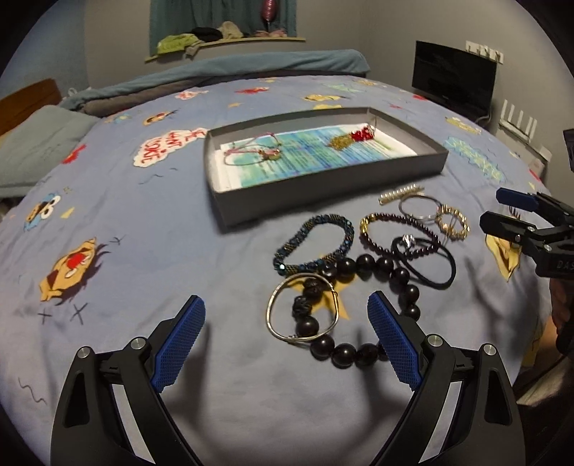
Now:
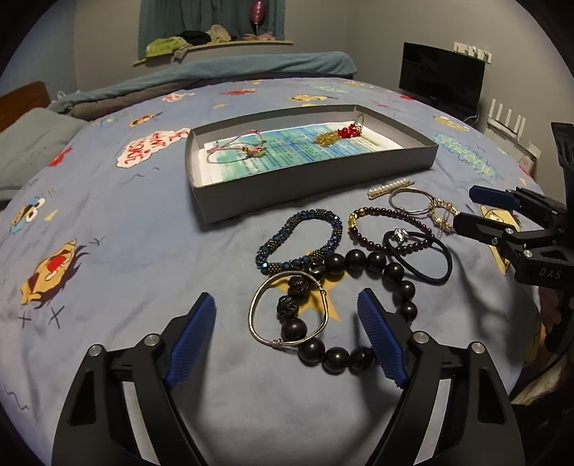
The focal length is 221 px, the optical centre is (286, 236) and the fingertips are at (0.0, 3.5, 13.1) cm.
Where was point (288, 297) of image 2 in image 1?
[303, 297]
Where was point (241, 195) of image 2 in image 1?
[259, 199]
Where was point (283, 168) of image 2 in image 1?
[300, 173]
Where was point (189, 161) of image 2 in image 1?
[207, 163]
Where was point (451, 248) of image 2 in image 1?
[456, 254]
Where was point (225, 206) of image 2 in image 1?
[243, 209]
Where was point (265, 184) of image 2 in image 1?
[282, 188]
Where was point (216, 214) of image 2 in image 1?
[236, 217]
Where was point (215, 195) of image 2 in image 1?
[234, 199]
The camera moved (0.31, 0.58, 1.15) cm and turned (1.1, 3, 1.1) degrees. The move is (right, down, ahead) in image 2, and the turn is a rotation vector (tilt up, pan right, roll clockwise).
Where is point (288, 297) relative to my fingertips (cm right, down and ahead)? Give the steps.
In image 1: (303, 297)
Lens distortion: small
With the camera's turn undone = (303, 297) rotated by (-1.1, -3, -1.1) degrees = (293, 301)
Shift in x = 293 - 288 = 5 px, too small to triangulate
Depth by eye ≈ 12.6 cm
Right of the camera = (x - centre x) · depth / focal length = (288 - 286) · 12.6 / 221 = 0.1 cm
Down from the camera = (y - centre y) · depth / focal length = (297 - 236) · 12.6 / 221 = 3.5 cm
From the fingertips = (right, down, depth) - fingertips = (0.1, 3.5, 12.6) - (0.0, 3.5, 13.1) = (0.1, 0.0, -0.5) cm
Between the fingers? yes
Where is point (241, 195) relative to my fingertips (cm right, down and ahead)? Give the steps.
In image 1: (259, 199)
Lens distortion: small
With the camera's turn undone = (259, 199) rotated by (-1.1, -3, -1.1) degrees = (247, 204)
Shift in y = 204 - 195 = 9 px, too small to triangulate
Depth by eye ≈ 16.8 cm
Right of the camera = (x - centre x) · depth / focal length = (241 - 286) · 16.8 / 221 = -3.4 cm
Down from the camera = (y - centre y) · depth / focal length = (195 - 236) · 16.8 / 221 = -3.1 cm
From the fingertips = (right, down, depth) - fingertips = (-3.4, -3.1, 16.8) - (0.0, 3.5, 13.1) = (-3.4, -6.6, 3.7) cm
Between the fingers? no
